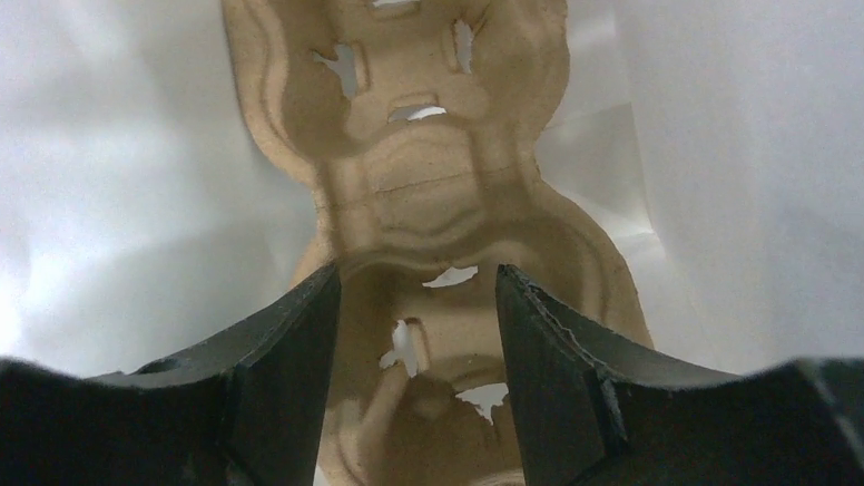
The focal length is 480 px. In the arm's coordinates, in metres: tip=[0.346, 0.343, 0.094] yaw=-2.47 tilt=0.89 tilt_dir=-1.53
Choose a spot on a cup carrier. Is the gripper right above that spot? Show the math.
Cup carrier: pixel (396, 118)
Spot straight below the gripper: (416, 274)
Gap right in the image ≈ 0.003 m
Gap up in the image ≈ 0.047 m
Image right, in the arm's axes = (cos(yaw), sin(yaw)) = (cos(-2.47), sin(-2.47)) = (-0.783, -0.622)
Image up, in the arm's axes = (-sin(yaw), cos(yaw)) = (0.622, -0.783)
Move = gap right · image right + gap up · image up = 0.003 · (-0.783, -0.622) + 0.047 · (0.622, -0.783) = (0.027, -0.039) m
New position = tip + move = (0.346, 0.343) + (0.027, -0.039) = (0.373, 0.304) m
Length of the move = √(0.027² + (-0.039)²) = 0.047 m
Lined up (within 0.02 m)? 0.047 ≥ 0.02, so no
